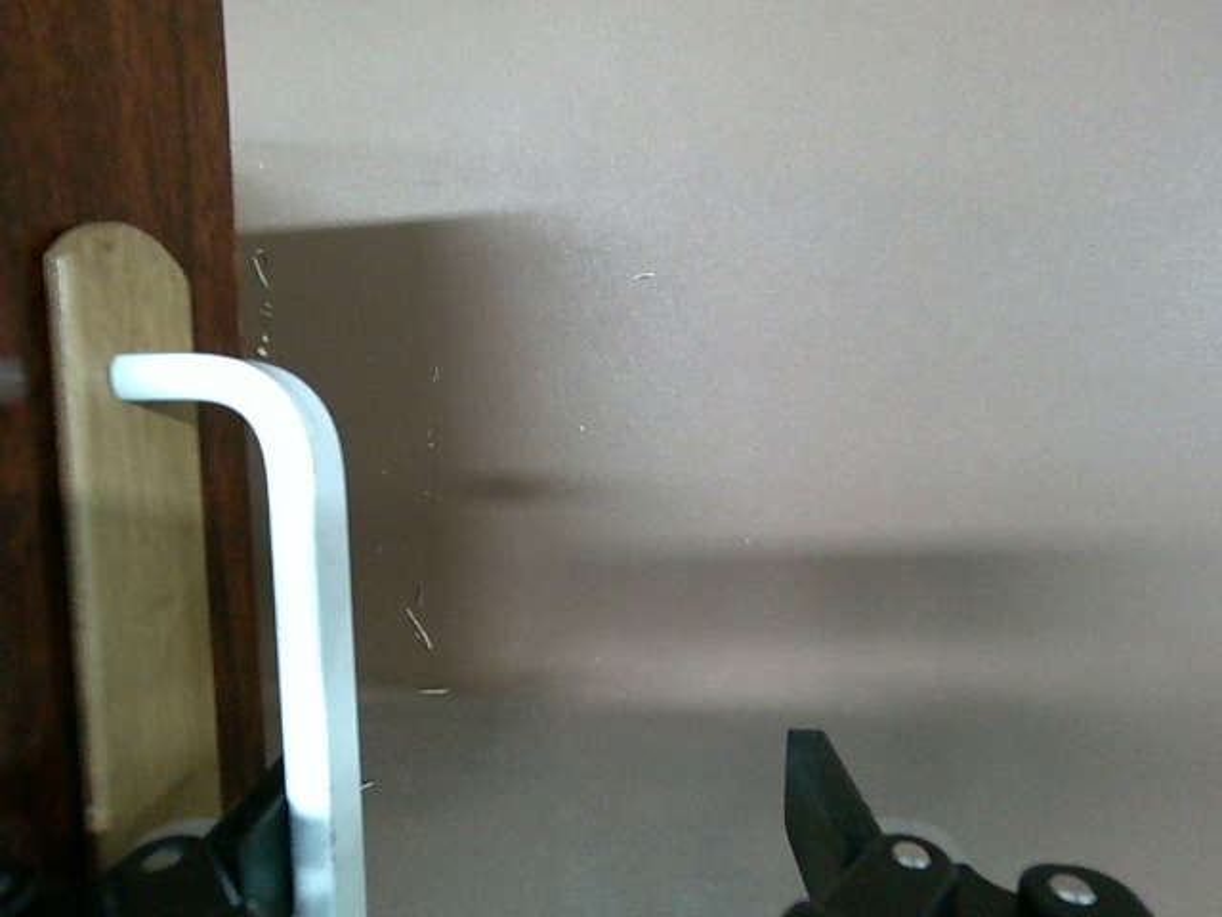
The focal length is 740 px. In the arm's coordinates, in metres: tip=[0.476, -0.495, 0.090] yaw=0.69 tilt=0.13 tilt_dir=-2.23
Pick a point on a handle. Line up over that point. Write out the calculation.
Handle: pixel (314, 631)
Where the gripper would land: (622, 610)
Error right in the picture: about -0.028 m
Error up in the picture: about 0.044 m, ignoring height (the point only appears below the landing spot because of the viewpoint)
Picture right, in the arm's axes = (cos(yaw), sin(yaw)) = (cos(0.69), sin(0.69)) = (0.771, 0.637)
Picture up, in the arm's axes = (-sin(yaw), cos(yaw)) = (-0.637, 0.771)
Move = error right * picture right + error up * picture up = -0.028 * (0.771, 0.637) + 0.044 * (-0.637, 0.771) = (-0.050, 0.016) m
New position = tip + move = (0.476, -0.495) + (-0.050, 0.016) = (0.426, -0.479) m
Length of the move = sqrt((-0.050)^2 + 0.016^2) = 0.052 m
Lined up already (within 0.02 m)? 0.052 >= 0.02, so no
